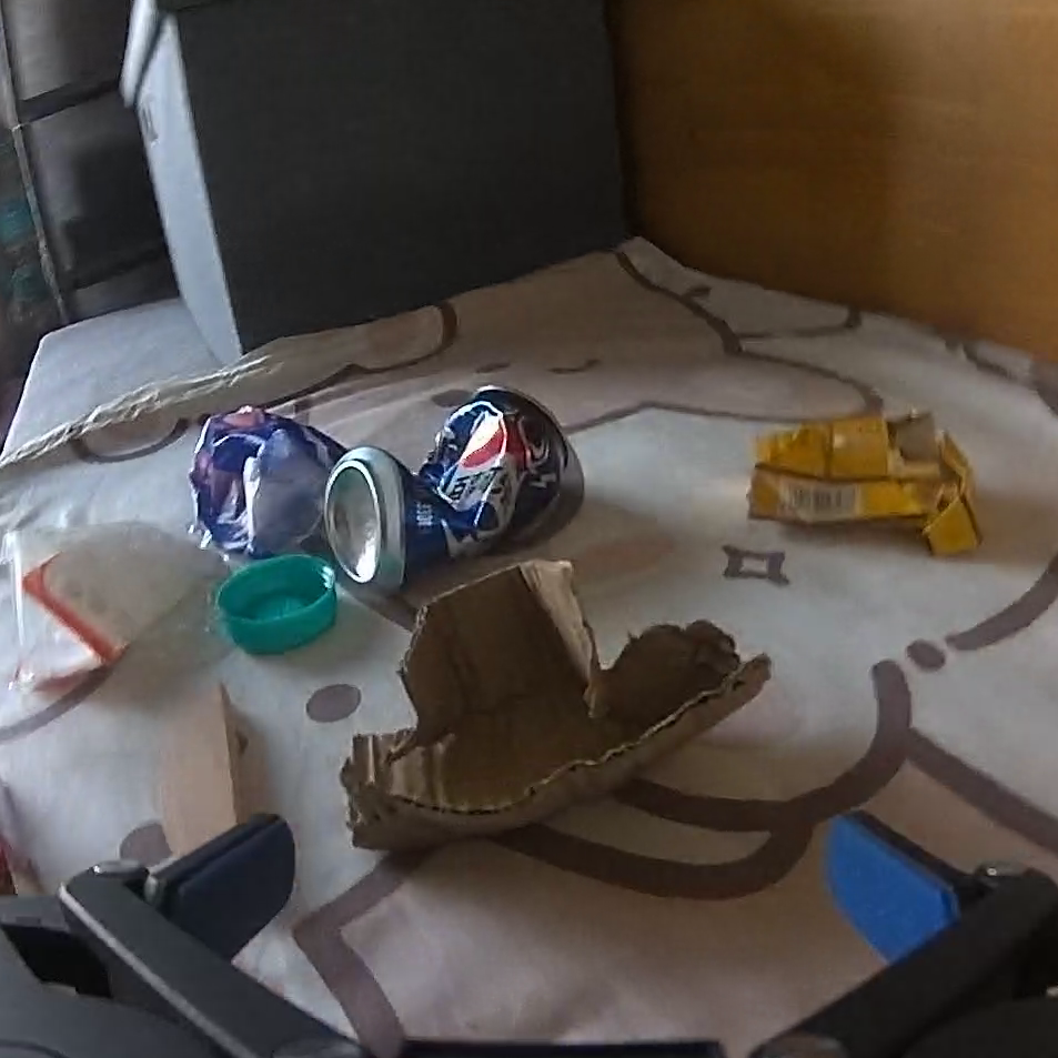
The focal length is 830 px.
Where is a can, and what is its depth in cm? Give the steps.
Position in the image: (497, 480)
Edges: (333, 549), (565, 436)
Size in the image = √((565 − 333)² + (549 − 436)²) = 258 px
Actual size ≈ 11.0 cm
Depth = focal length × actual size / size in the image = 830 × 11.0 / 258 = 35.4 cm
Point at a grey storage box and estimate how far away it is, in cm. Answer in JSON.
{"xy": [374, 103], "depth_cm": 51.1}
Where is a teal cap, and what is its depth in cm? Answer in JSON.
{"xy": [275, 604], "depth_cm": 32.4}
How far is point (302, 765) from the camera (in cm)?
25.6
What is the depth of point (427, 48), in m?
0.506
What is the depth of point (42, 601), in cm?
27.9
